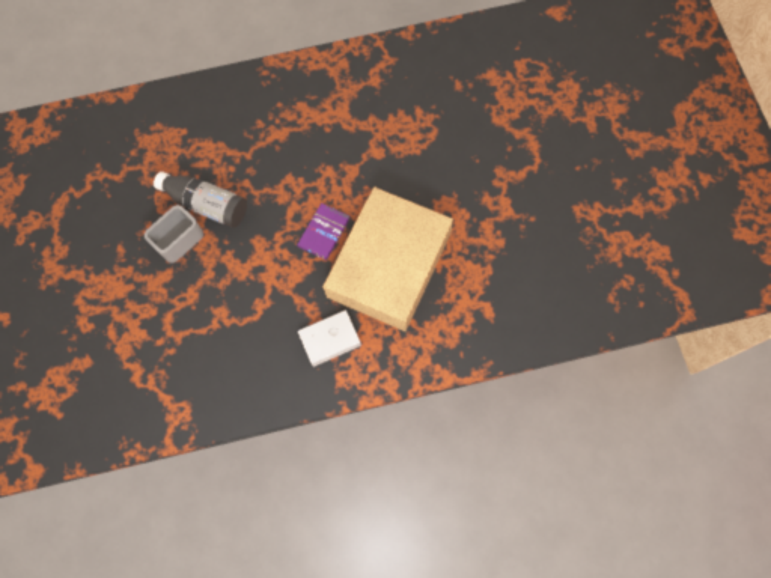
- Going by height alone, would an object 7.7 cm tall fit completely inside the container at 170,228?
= No
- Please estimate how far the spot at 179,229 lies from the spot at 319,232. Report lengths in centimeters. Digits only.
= 24.1
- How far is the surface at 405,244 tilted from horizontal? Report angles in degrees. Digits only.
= 0
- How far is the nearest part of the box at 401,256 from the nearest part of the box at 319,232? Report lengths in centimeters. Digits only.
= 2.7
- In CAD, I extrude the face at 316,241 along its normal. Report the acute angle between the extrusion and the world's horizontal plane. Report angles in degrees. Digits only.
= 89
